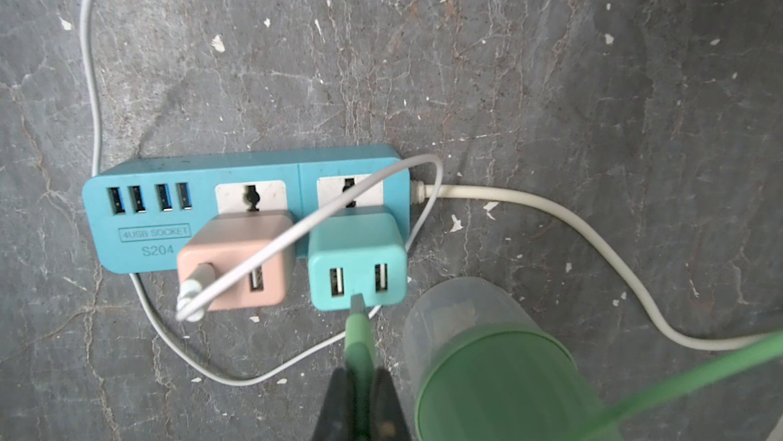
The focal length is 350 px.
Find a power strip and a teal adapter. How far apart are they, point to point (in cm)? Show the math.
Power strip: pixel (155, 199), depth ~ 16.7 cm
Teal adapter: pixel (356, 244), depth ~ 14.1 cm
Gap in the image plane ~ 9.8 cm
Depth gap = 16.7 - 14.1 = 2.6 cm
Straight-line distance = sqrt(gap in the image plane**2 + depth gap**2) = sqrt(9.8**2 + 2.6**2) = 10.1 cm
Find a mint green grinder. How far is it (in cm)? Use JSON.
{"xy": [505, 396], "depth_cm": 14.6}
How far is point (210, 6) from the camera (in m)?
0.174
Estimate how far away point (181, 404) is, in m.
0.236
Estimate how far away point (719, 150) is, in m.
0.228
